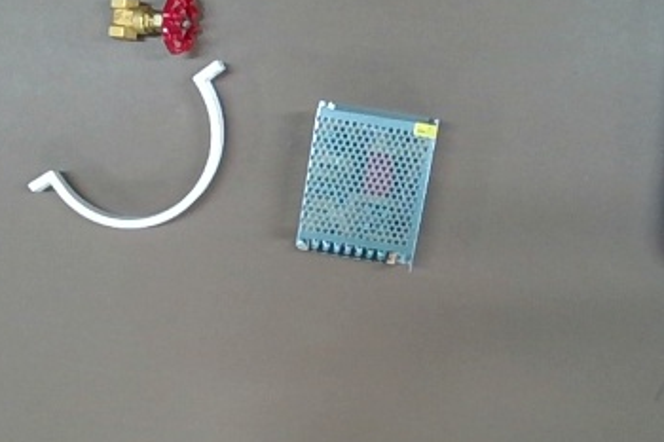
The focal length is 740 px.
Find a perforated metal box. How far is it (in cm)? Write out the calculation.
Location: (372, 156)
Edge pixels: (354, 256), (378, 112)
Size in pixels = sqrt((378 - 354)**2 + (256 - 112)**2) = 146 px
Actual size ~ 12.2 cm
Distance = focal length * actual size / size in pixels = 740 * 12.2 / 146 = 61.8 cm
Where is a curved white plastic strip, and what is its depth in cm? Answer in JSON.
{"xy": [52, 181], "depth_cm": 63.4}
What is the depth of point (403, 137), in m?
0.60
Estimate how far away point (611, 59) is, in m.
0.62
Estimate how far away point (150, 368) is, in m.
0.68
